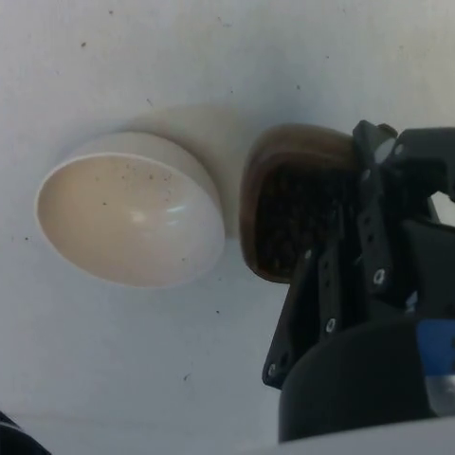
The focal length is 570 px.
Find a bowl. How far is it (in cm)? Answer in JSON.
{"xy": [131, 221], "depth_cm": 42.4}
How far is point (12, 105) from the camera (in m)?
0.375
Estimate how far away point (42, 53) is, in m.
0.349
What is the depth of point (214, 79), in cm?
35.7
